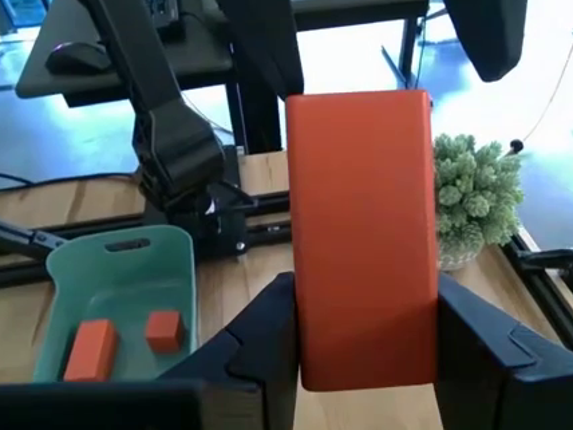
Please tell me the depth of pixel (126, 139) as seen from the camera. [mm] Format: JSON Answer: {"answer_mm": 2259}
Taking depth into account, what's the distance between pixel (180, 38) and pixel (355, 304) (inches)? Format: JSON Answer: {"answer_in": 34.1}
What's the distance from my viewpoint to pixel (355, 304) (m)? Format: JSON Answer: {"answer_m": 0.088}
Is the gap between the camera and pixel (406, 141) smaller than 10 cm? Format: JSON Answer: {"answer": true}
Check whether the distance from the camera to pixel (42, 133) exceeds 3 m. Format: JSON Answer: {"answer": false}
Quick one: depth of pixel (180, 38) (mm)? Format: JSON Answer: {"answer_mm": 848}
